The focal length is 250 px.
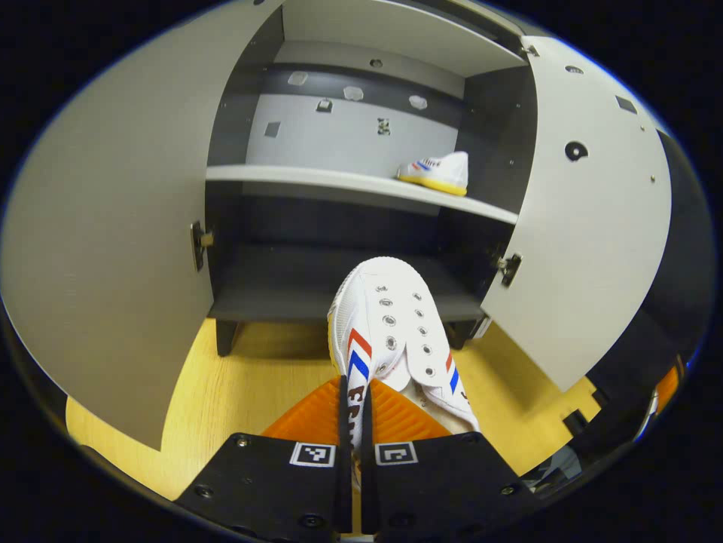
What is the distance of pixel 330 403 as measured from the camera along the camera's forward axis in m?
0.100

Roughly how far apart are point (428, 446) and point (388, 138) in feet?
1.633

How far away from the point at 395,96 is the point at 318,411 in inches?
20.96

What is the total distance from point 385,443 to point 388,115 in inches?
20.36

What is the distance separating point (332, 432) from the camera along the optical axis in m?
0.076

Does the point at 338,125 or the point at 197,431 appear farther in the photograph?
the point at 338,125

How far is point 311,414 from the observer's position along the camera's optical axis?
0.291 feet

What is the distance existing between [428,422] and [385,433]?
20 millimetres

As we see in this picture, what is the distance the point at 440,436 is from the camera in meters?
0.074

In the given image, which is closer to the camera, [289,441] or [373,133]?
[289,441]

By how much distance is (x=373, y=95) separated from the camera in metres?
0.341

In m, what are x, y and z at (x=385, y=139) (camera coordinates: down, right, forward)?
(-0.289, 0.050, 0.402)

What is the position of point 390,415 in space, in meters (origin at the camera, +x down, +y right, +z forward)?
(0.074, 0.014, 0.091)

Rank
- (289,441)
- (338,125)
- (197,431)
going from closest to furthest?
(289,441) < (197,431) < (338,125)

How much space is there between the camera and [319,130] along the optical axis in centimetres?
37.2

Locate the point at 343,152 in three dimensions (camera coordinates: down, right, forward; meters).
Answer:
(-0.255, -0.031, 0.404)

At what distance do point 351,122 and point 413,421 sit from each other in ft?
1.599

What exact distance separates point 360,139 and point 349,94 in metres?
0.110

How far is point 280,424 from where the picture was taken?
0.257ft

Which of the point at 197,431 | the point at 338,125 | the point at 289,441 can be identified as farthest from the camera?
the point at 338,125

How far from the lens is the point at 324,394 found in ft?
0.356

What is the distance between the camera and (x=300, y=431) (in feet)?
0.245
